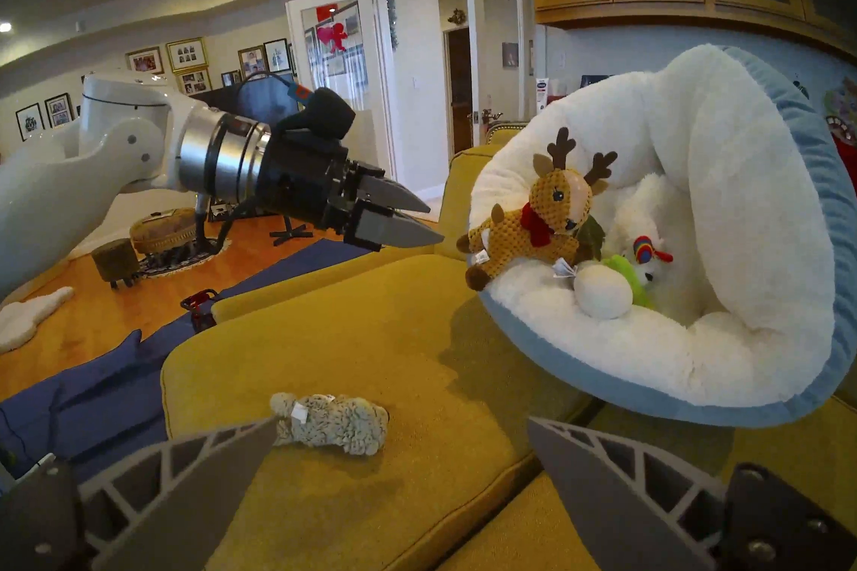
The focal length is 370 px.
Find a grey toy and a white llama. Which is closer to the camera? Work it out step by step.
Grey toy: at (332, 424), depth ~ 37.2 cm
White llama: at (649, 266), depth ~ 42.8 cm
Compare the depths: 37.2 < 42.8
Closer: grey toy
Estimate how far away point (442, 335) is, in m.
0.56
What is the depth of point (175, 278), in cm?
287.4
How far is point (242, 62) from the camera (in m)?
3.99
